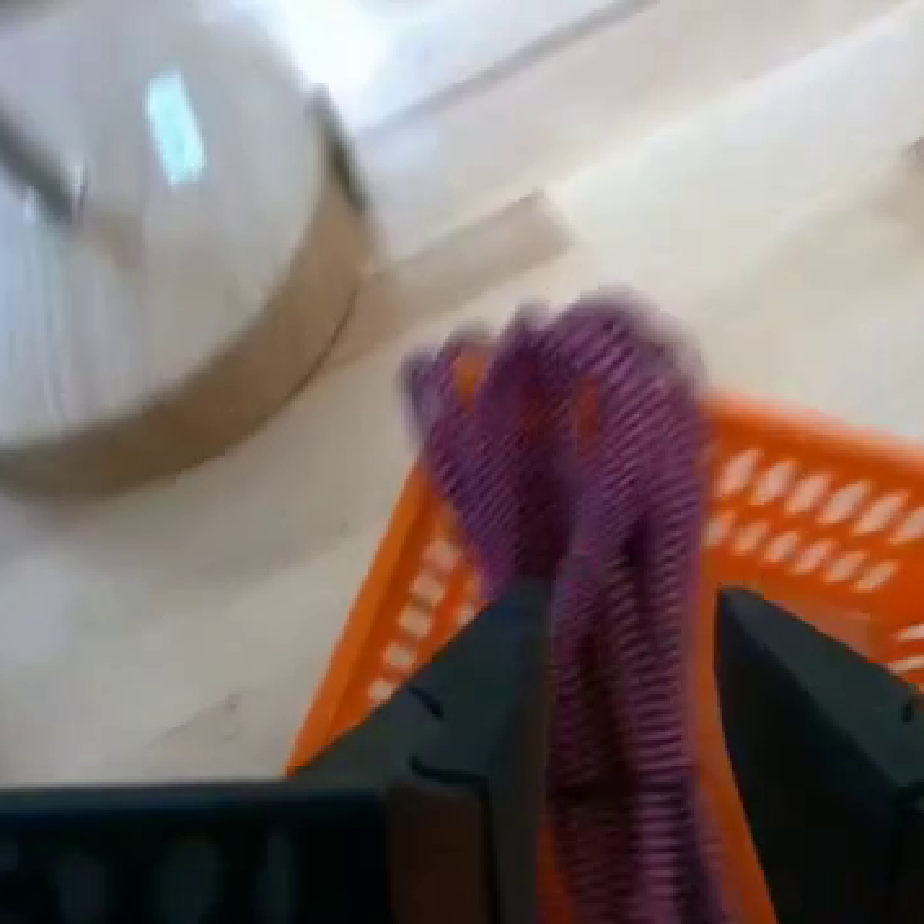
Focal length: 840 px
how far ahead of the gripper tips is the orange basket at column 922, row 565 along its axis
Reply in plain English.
The orange basket is 7.1 centimetres ahead.

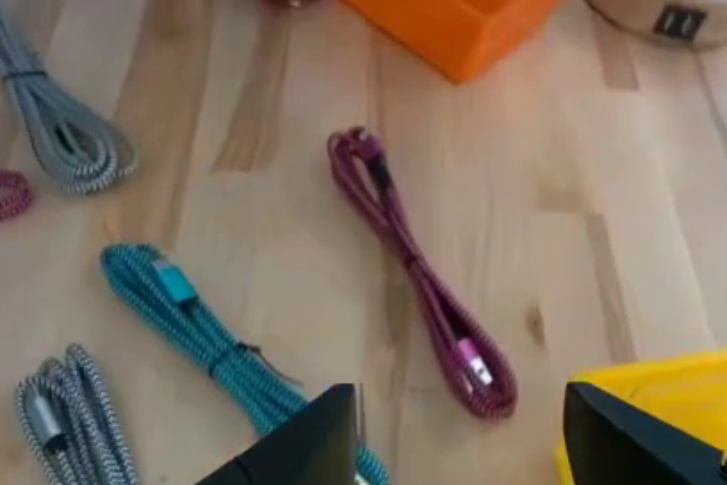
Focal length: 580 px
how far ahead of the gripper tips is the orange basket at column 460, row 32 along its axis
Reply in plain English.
The orange basket at column 460, row 32 is 25.9 centimetres ahead.

